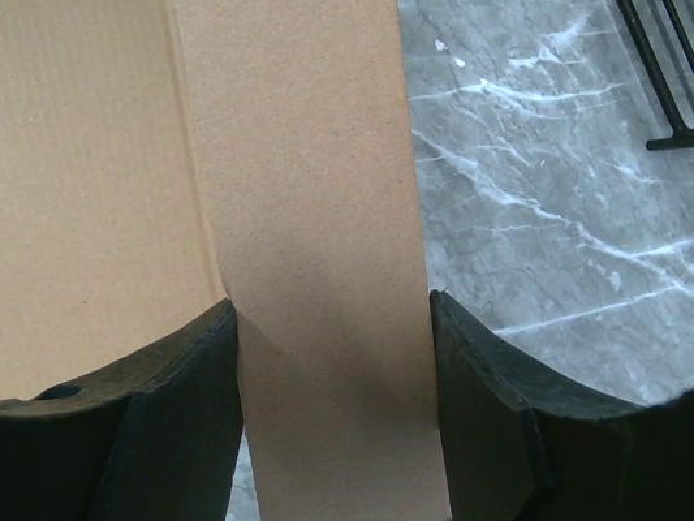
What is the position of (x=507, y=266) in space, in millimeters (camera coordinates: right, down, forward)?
(70, 2, 224)

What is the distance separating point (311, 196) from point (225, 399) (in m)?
0.050

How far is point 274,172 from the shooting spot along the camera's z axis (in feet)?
0.384

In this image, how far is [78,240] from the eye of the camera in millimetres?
197

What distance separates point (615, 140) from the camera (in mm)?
220

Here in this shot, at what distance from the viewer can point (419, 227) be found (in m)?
0.123

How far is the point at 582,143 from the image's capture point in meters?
0.218

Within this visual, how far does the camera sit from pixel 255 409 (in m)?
0.127

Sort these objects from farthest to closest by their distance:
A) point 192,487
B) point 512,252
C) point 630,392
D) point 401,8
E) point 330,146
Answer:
point 630,392
point 512,252
point 401,8
point 330,146
point 192,487

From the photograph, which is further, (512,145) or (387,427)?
(512,145)

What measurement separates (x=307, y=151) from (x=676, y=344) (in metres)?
0.219

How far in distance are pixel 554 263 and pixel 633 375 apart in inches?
2.80

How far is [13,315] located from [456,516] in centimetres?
17.9

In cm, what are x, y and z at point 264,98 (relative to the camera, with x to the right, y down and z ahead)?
(-1.8, -3.6, 11.4)

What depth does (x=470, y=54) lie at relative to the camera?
20.6cm

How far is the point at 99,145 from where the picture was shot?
19.2cm

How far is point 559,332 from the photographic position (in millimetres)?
232

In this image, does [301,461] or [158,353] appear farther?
[301,461]

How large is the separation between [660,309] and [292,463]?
196 millimetres

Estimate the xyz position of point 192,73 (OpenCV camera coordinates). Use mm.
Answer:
(-34, -41, 111)

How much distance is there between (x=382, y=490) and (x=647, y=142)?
7.47 inches

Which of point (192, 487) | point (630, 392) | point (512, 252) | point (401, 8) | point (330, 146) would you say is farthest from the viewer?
point (630, 392)
